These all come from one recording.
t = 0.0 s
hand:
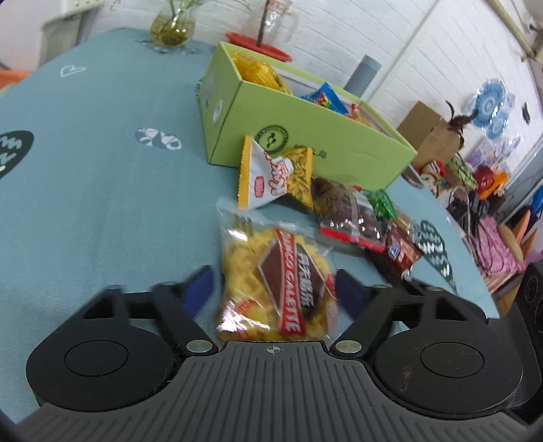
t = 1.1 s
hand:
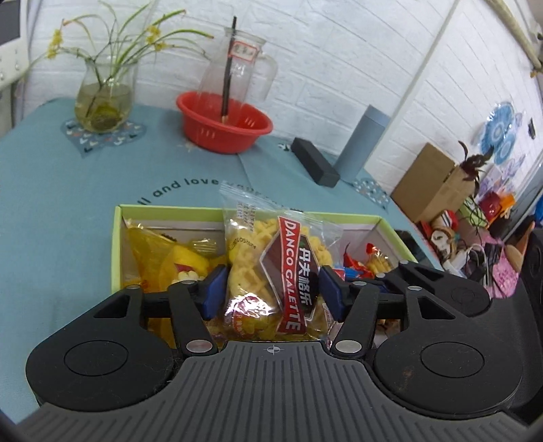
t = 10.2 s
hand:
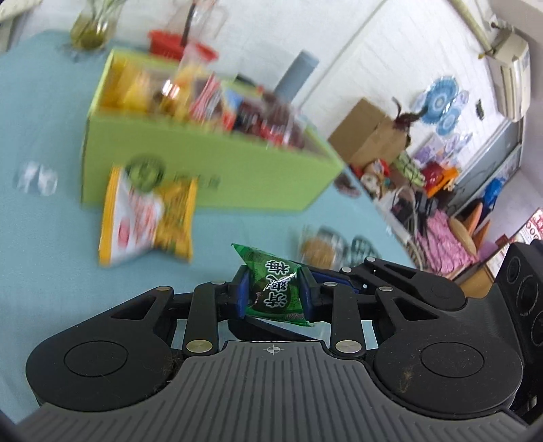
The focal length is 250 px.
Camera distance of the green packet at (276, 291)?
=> 13.6 cm
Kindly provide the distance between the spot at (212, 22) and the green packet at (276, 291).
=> 61.8 cm
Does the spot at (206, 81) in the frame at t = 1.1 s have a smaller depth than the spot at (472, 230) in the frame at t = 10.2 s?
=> yes
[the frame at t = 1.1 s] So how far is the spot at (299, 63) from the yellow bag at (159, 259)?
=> 52.5 cm
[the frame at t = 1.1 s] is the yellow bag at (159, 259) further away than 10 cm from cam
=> yes
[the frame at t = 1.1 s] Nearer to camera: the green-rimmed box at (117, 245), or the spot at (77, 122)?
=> the green-rimmed box at (117, 245)
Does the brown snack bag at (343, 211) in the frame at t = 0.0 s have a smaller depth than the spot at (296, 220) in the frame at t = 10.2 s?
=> yes
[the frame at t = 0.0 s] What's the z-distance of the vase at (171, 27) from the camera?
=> 42.8 cm
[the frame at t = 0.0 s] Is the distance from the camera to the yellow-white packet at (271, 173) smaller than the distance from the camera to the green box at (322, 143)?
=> yes
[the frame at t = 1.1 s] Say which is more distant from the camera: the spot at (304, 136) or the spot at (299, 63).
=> the spot at (304, 136)
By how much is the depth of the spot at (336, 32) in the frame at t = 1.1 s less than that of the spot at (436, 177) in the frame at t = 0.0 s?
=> 38.5 cm
